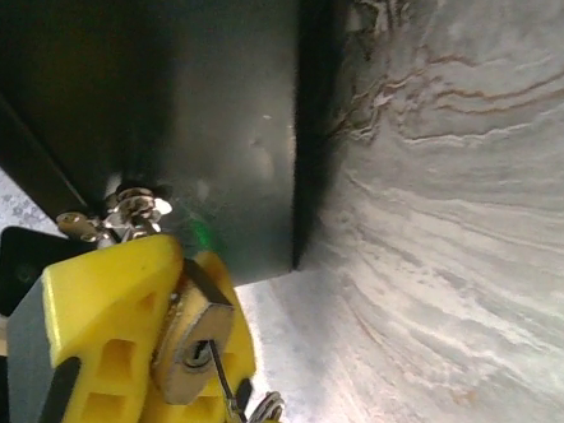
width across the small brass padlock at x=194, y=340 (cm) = 1.5
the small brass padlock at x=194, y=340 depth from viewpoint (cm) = 11.9
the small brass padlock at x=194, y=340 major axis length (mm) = 34
